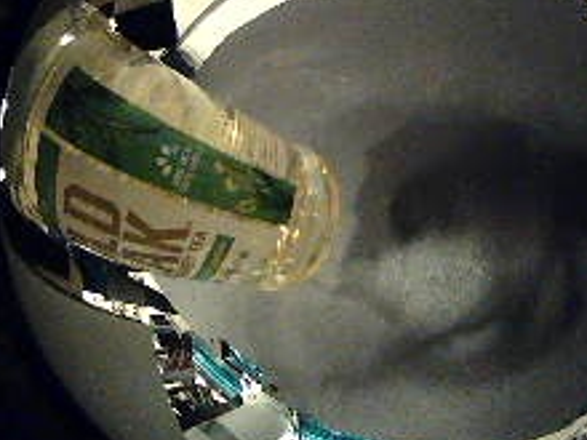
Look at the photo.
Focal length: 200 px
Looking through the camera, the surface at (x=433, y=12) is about 157 millimetres away.
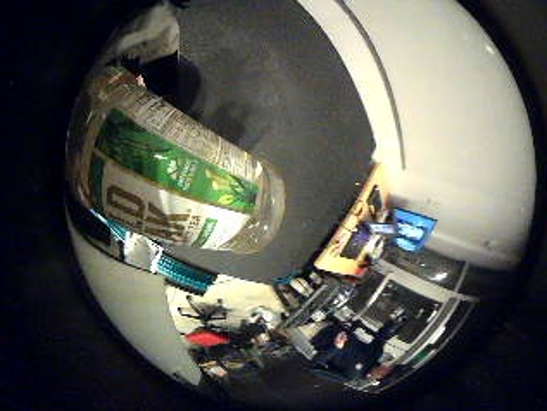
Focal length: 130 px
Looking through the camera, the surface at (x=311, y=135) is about 373 millimetres away.
